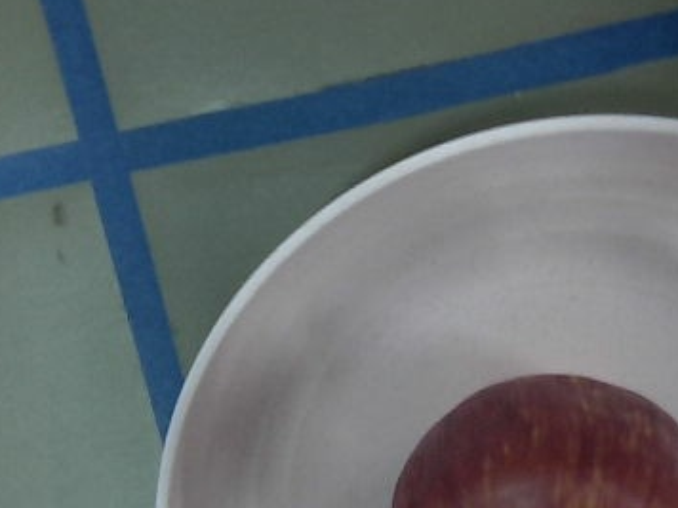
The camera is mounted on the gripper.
### how far away is pixel (199, 242) from the camera in this shot
I need it in centimetres. Digits only.
21.8

### how far away is pixel (4, 351) from the camera in this shot
I need it in centimetres. Digits only.
22.9

### how far away is pixel (223, 117) from the camera in this shot
I need it in centimetres. Digits only.
21.1

